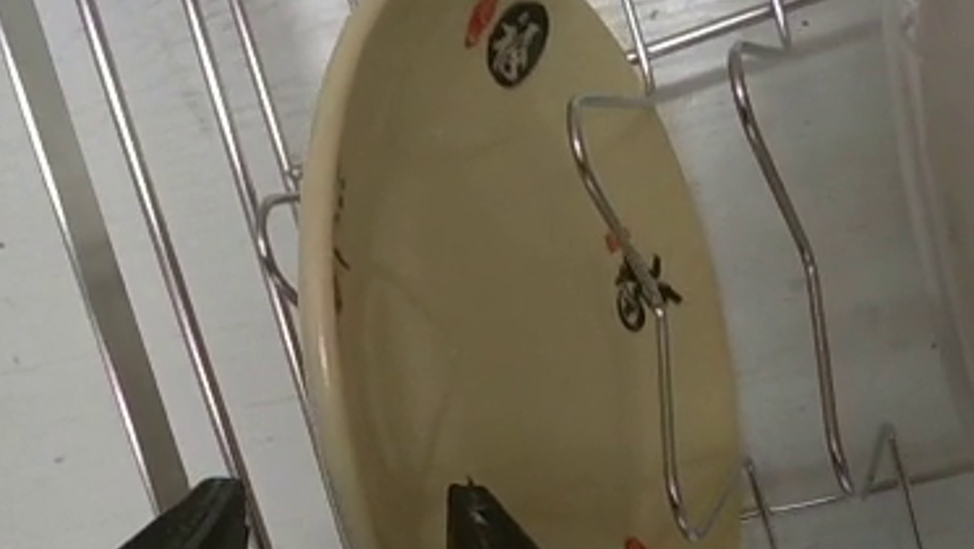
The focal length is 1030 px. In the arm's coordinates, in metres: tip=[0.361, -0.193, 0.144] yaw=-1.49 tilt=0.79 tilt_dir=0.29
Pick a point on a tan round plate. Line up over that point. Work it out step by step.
Tan round plate: pixel (515, 317)
Where the gripper would land: (463, 400)
Gap right in the picture ~ 0.022 m
Gap up in the picture ~ 0.026 m
Picture right, in the arm's axes = (cos(yaw), sin(yaw)) = (cos(-1.49), sin(-1.49)) = (0.081, -0.997)
Picture up, in the arm's axes = (-sin(yaw), cos(yaw)) = (0.997, 0.081)
Move = gap right * picture right + gap up * picture up = 0.022 * (0.081, -0.997) + 0.026 * (0.997, 0.081) = (0.028, -0.020) m
Goal = tip + move = (0.361, -0.193) + (0.028, -0.020) = (0.389, -0.213) m
Distance to move = sqrt(0.028**2 + (-0.020)**2) = 0.034 m
Lined up already (within 0.02 m)? 0.034 >= 0.02, so no
